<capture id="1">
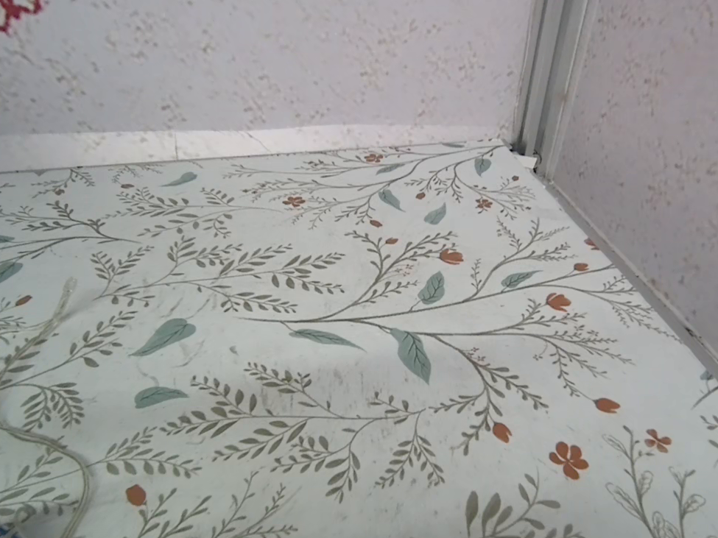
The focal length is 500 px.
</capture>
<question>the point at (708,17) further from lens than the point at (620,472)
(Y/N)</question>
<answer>Y</answer>
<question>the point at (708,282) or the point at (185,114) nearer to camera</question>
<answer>the point at (708,282)</answer>
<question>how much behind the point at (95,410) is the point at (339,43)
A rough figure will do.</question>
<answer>217 millimeters</answer>
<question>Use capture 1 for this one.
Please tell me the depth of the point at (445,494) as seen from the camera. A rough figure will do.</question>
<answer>195 millimeters</answer>
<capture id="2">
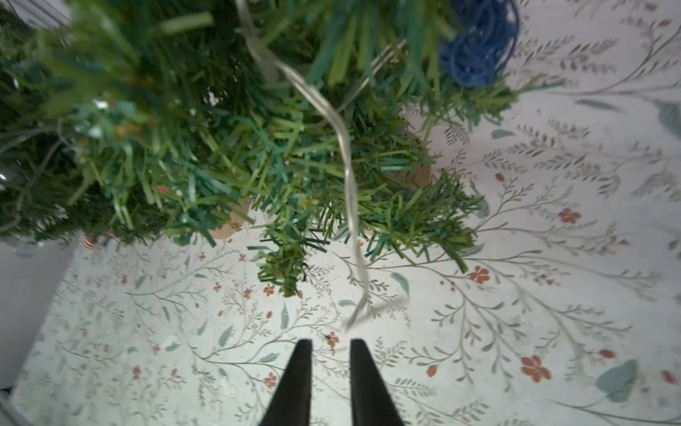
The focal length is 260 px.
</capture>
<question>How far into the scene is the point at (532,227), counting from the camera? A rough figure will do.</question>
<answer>246 millimeters</answer>
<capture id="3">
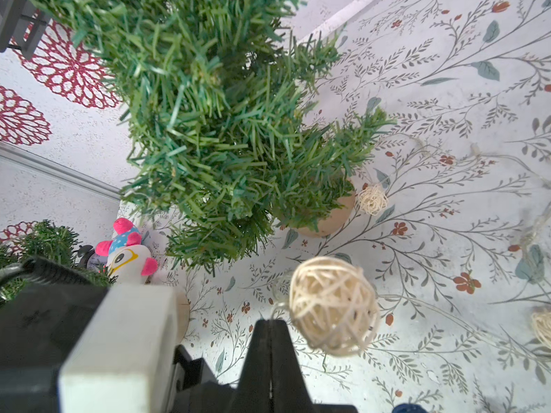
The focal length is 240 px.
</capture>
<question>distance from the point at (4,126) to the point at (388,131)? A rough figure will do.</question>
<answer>920 millimeters</answer>
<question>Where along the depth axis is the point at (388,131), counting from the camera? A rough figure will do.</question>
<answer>329 millimeters</answer>
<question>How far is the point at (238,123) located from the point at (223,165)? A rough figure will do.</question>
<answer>26 millimeters</answer>
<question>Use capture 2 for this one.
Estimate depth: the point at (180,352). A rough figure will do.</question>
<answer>357 millimeters</answer>
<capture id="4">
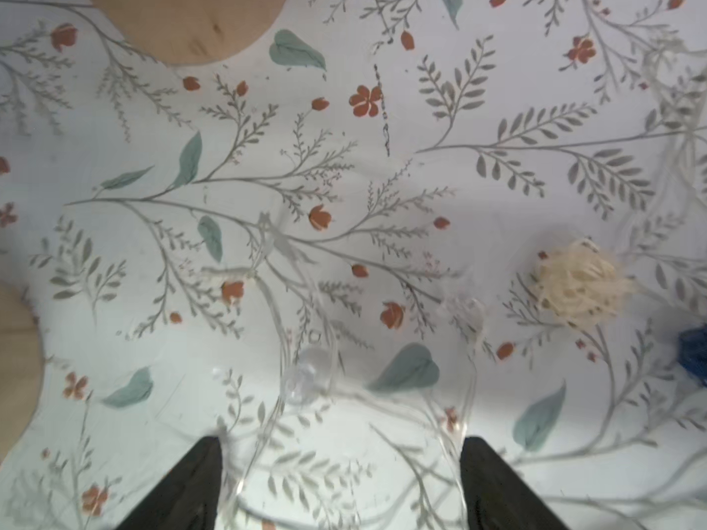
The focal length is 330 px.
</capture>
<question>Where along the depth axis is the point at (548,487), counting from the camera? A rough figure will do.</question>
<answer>147 millimeters</answer>
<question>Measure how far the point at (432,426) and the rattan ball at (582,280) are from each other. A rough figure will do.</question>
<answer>86 millimeters</answer>
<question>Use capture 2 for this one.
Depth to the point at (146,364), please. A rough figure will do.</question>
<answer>374 millimeters</answer>
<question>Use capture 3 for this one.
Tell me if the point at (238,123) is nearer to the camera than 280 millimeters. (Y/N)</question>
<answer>Y</answer>
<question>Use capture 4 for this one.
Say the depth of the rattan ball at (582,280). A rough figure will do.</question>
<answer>141 millimeters</answer>
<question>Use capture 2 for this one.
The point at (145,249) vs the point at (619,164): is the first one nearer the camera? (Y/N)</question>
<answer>N</answer>
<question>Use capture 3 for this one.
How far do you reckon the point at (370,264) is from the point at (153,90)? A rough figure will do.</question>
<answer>274 millimeters</answer>
